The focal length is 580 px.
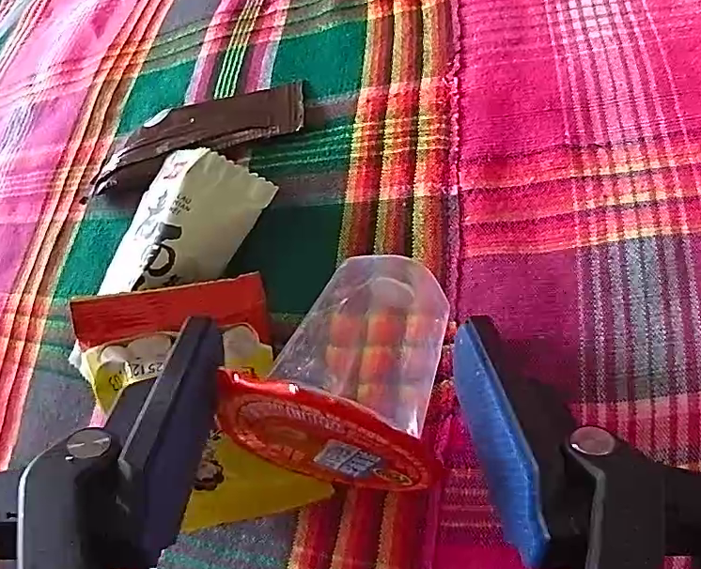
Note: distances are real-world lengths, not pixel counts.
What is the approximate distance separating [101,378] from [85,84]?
17.8 cm

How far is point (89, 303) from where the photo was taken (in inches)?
5.62

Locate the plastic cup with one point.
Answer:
(371, 355)

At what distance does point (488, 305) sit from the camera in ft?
0.432

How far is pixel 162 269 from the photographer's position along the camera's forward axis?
15.1cm

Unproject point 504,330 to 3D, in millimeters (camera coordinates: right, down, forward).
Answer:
(34, 11, 128)

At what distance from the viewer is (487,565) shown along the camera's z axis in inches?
4.27

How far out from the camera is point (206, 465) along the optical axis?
0.415 ft

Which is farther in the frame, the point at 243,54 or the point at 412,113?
the point at 243,54

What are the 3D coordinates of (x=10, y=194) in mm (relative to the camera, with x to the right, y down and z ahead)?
(-159, -37, 235)

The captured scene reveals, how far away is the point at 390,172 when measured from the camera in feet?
0.523

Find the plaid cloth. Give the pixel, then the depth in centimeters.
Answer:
[618,83], 14.1 centimeters

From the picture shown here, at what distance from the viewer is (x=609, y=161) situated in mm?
135

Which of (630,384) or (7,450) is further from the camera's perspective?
(7,450)

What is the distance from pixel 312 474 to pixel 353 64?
130mm

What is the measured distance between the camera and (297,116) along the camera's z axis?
0.586 feet

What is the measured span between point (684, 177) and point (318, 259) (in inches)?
3.88

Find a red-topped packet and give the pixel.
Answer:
(172,308)

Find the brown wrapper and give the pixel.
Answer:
(204, 130)

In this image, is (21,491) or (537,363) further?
(537,363)

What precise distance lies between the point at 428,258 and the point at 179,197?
0.072 metres
